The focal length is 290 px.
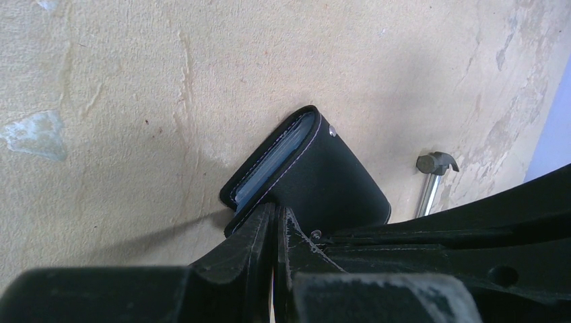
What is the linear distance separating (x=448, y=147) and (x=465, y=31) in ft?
0.375

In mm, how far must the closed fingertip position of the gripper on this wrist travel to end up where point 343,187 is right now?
58

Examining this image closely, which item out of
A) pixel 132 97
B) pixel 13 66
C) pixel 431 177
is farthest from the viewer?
pixel 431 177

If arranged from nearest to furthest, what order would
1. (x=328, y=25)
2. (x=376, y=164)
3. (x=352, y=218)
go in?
(x=328, y=25) → (x=352, y=218) → (x=376, y=164)

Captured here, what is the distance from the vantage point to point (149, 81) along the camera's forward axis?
0.113m

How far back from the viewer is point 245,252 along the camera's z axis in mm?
85

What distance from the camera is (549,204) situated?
11.2 cm

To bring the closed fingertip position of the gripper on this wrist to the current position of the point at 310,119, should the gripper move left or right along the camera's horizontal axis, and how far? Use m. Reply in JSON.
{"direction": "right", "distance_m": 0.019}

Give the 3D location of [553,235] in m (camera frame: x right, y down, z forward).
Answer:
(0.102, 0.027, 0.111)

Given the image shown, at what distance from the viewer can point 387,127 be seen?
0.740ft

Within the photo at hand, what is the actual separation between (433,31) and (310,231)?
0.184 metres

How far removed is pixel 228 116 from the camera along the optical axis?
139mm

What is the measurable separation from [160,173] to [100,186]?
0.023 meters

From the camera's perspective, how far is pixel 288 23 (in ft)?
0.471

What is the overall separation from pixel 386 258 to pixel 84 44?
0.152 m

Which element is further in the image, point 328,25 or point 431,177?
point 431,177

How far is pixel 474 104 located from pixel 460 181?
0.101 meters

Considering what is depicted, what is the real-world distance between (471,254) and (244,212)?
0.106m

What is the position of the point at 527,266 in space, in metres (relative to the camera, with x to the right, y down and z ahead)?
(0.088, 0.038, 0.106)

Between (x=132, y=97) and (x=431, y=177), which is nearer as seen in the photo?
(x=132, y=97)

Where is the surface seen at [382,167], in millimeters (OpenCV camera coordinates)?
(76, 3, 239)

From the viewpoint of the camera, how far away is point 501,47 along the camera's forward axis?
32.3 cm

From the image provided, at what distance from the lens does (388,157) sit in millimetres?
240

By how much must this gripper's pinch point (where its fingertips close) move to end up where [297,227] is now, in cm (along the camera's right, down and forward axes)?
(1.1, 0.0, -3.9)

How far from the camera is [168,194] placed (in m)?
0.131

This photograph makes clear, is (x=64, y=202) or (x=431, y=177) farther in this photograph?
(x=431, y=177)

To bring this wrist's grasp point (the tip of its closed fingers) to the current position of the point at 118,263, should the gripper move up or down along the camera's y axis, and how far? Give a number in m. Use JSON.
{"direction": "down", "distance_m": 0.020}
